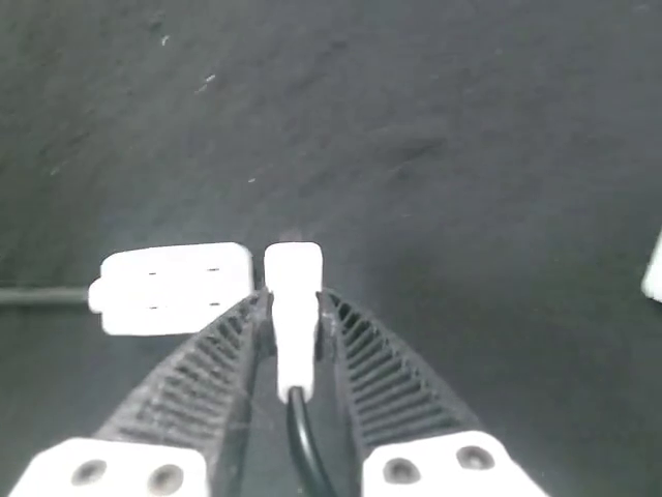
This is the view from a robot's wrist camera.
Compute the depth of the outlet block at (174, 288) in camera coordinates. Report lengths in centimeters. Roughly is fine.
17
Compute the depth of point (73, 477) in camera coordinates. Report lengths in centimeters. Roughly is fine.
7
Compute the depth of point (418, 132) in camera coordinates. Report lengths in centimeters. Roughly is fine.
19
Compute the depth of point (303, 205) in camera coordinates. Report lengths in centimeters. Roughly is fine.
19
Compute the depth of point (208, 203) in camera coordinates. Report lengths in centimeters. Roughly is fine.
19
Compute the depth of point (246, 180) in camera coordinates. Report lengths in centimeters. Roughly is fine.
19
Point (650, 159) is how far from the camera (centimeters)? Roughly is fine.
19
